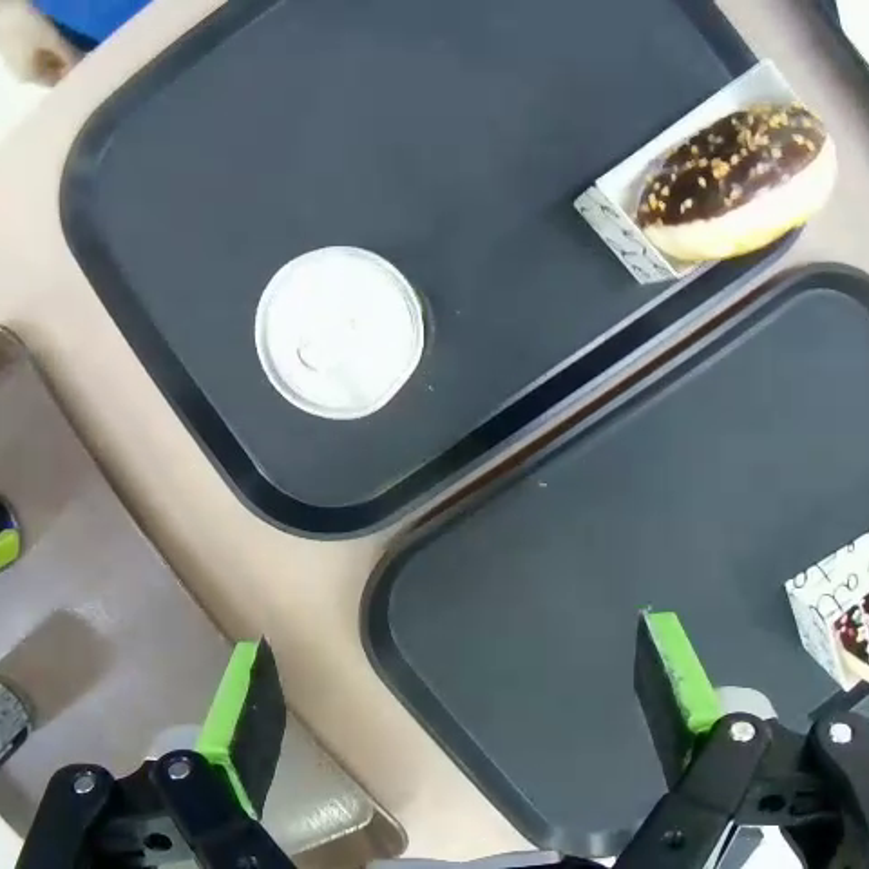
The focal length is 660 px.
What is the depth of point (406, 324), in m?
0.194
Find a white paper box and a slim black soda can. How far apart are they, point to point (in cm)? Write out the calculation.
White paper box: at (739, 176), depth ≈ 20.6 cm
Slim black soda can: at (343, 330), depth ≈ 19.4 cm
Offset in the image plane ≈ 15.1 cm
Depth offset = 20.6 − 19.4 = 1.2 cm
Total distance = √(offset in the image plane² + depth offset²) = √(15.1² + 1.2²) = 15.1 cm
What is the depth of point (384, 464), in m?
0.320
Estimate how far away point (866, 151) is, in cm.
27.8
